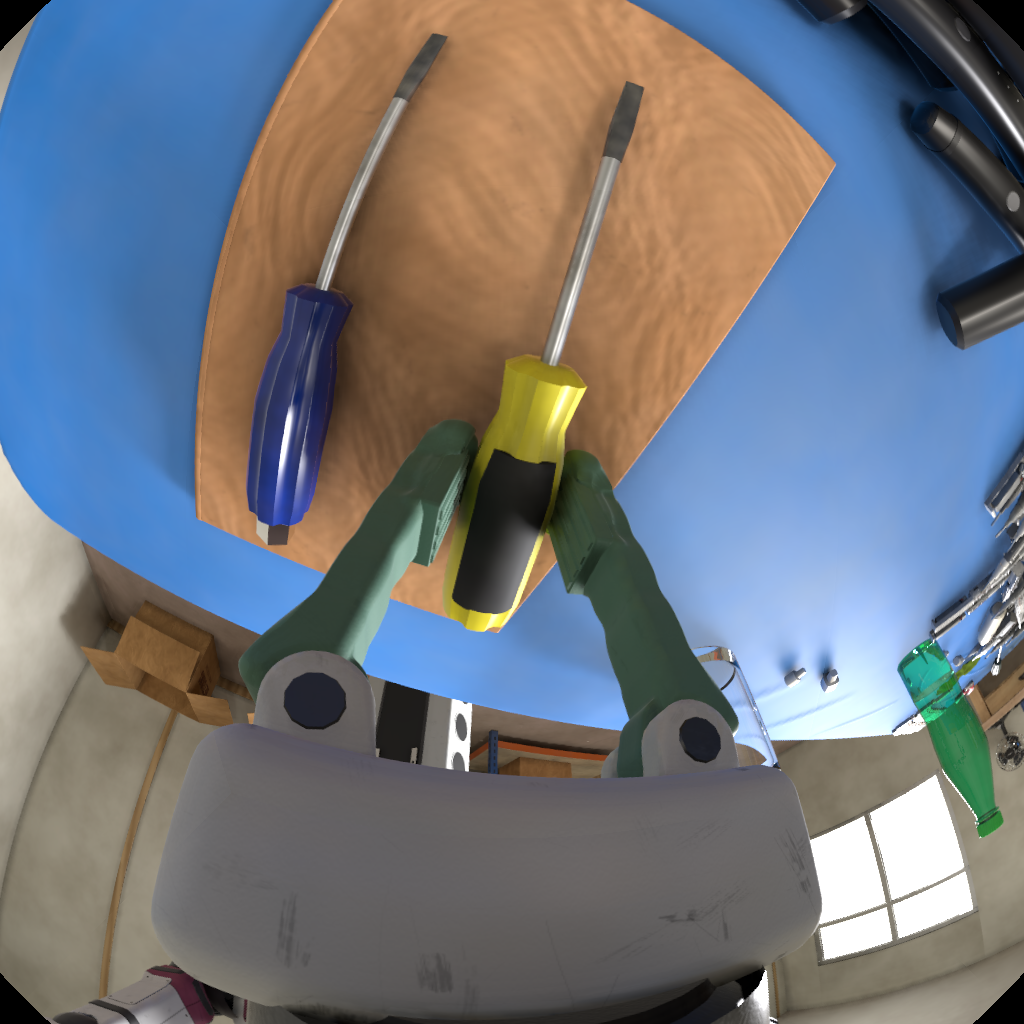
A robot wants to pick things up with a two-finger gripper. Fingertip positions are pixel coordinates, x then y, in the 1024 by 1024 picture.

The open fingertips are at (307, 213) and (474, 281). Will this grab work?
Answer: No

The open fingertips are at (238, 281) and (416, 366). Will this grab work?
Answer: Yes

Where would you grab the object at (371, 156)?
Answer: [[242, 345], [384, 405]]

